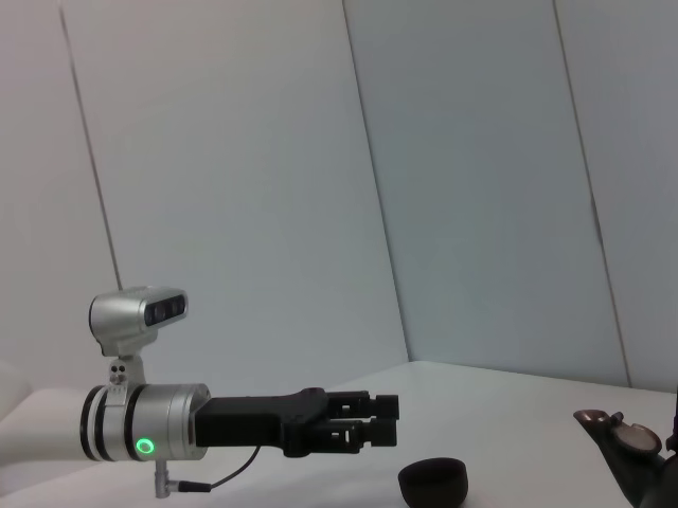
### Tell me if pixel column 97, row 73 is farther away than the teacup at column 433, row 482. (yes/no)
Yes

